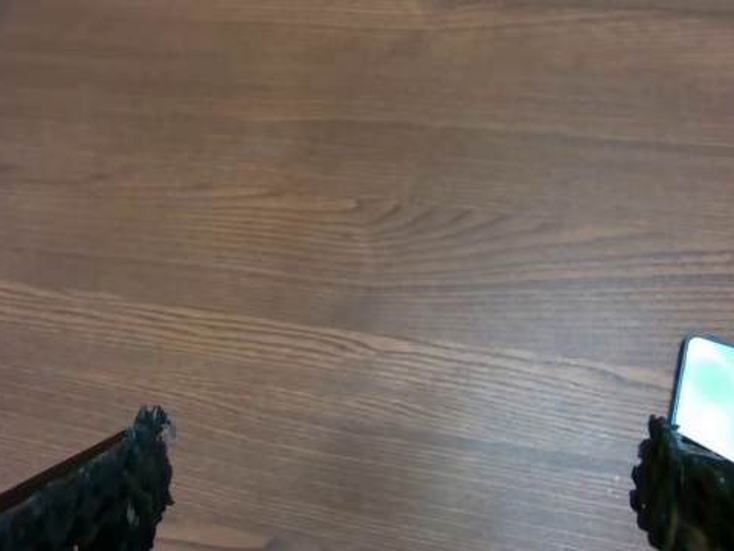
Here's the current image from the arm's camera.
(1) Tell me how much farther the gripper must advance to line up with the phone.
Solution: 0.229 meters
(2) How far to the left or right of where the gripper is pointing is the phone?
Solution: 0.244 meters right
